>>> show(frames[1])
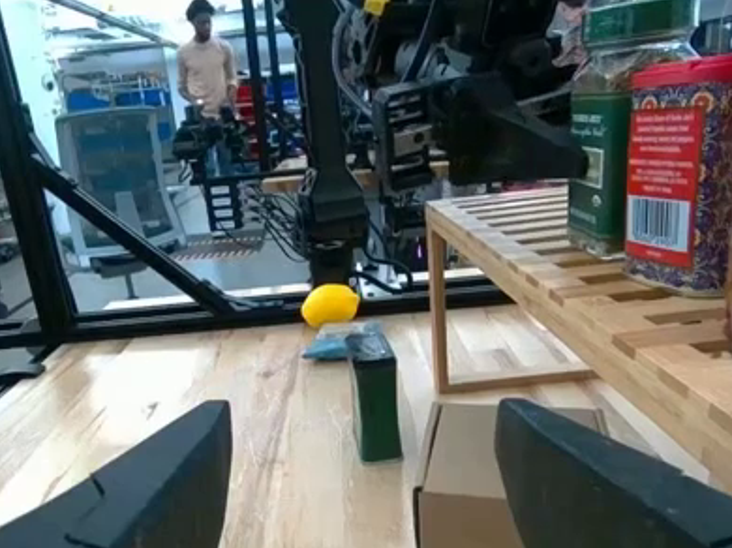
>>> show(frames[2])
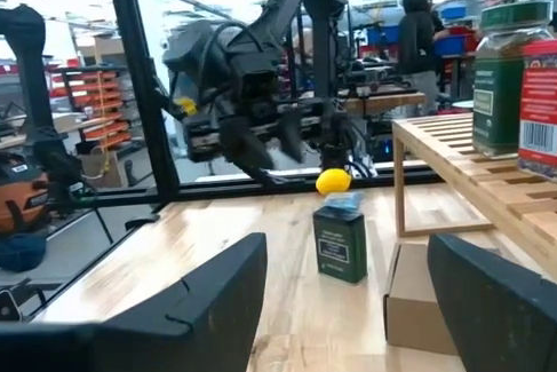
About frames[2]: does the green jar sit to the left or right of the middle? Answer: Right.
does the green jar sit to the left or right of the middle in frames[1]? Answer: Right.
